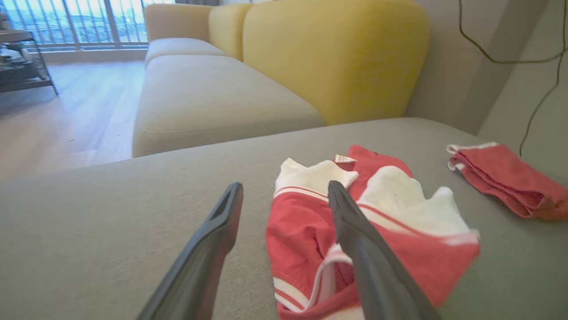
Question: Along the viewing direction, how far away is the spot at pixel 133,224 (mm)? Number only.
Answer: 231

Question: Give me the depth of the spot at pixel 167,147. Use mm. Number only.
Answer: 515

Question: Which lies at the greater depth: the spot at pixel 49,224 or the spot at pixel 445,29?
Answer: spot at pixel 445,29

Question: What is the range offset of the spot at pixel 195,57 behind the spot at pixel 375,262 (mm)? Number only.
Answer: 1173

Question: Camera-to-spot at pixel 225,250 range (mm)? Number only.
Answer: 80

